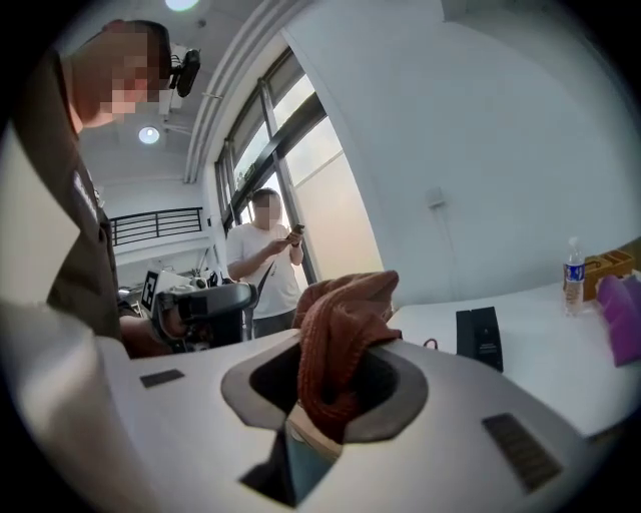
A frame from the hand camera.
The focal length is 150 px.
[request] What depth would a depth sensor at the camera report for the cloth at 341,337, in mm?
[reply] roughly 81 millimetres
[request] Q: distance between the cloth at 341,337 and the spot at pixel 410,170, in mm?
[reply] roughly 839 millimetres
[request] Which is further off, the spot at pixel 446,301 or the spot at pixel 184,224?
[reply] the spot at pixel 184,224
